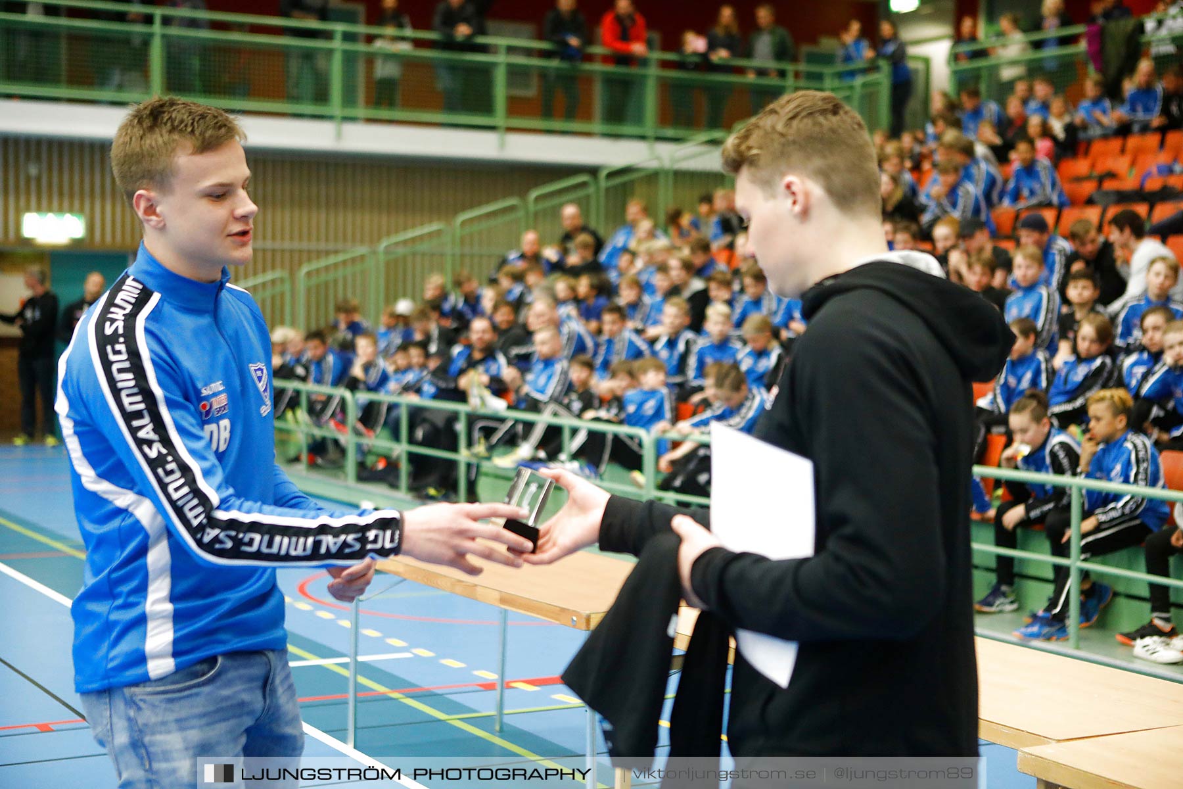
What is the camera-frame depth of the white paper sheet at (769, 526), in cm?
170.5
